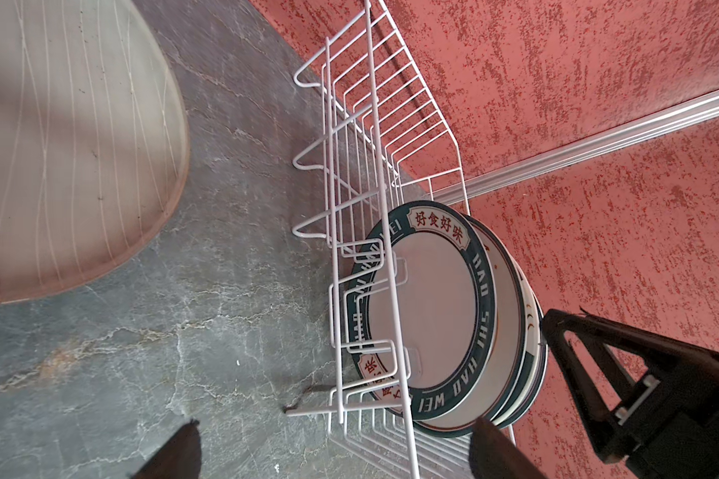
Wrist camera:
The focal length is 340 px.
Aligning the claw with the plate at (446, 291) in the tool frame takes 94 millimeters right and 78 millimeters down.
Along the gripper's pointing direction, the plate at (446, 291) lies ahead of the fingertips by 181 millimeters.
